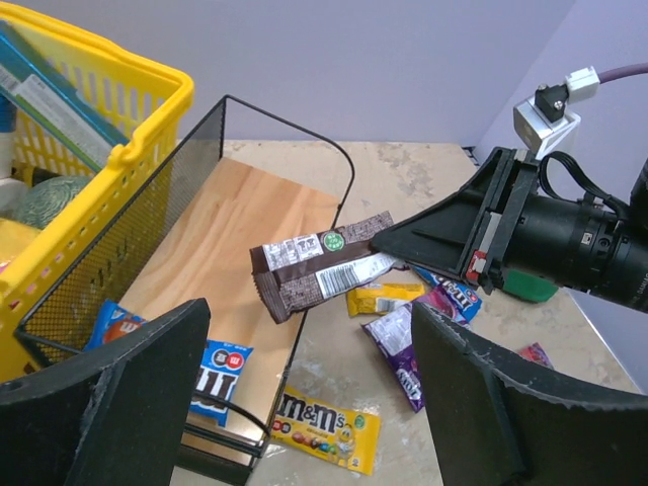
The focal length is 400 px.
From the camera's viewpoint, the farther of the small yellow packet at (386, 297) and the blue bag at (219, 371) is the small yellow packet.
From the camera's viewpoint, the farther of the surface at (473, 429) and the surface at (398, 344) is the surface at (398, 344).
From the camera's viewpoint, the farther of the surface at (204, 376) and the surface at (177, 251) is the surface at (177, 251).
From the camera's viewpoint, the farther of the surface at (220, 470) and the surface at (441, 261) is the surface at (220, 470).
